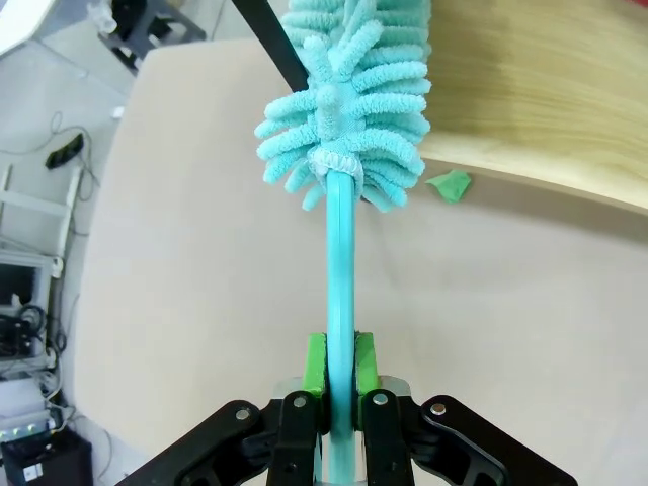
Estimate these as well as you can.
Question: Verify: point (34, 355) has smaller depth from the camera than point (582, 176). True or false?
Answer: False.

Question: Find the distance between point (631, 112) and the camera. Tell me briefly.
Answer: 185 millimetres.

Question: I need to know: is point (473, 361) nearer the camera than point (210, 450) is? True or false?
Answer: False.

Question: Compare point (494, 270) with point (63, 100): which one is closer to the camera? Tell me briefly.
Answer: Point (494, 270) is closer to the camera.

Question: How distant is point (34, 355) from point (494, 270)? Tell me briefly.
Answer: ~2082 millimetres

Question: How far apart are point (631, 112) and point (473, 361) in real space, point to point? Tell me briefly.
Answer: ~276 millimetres

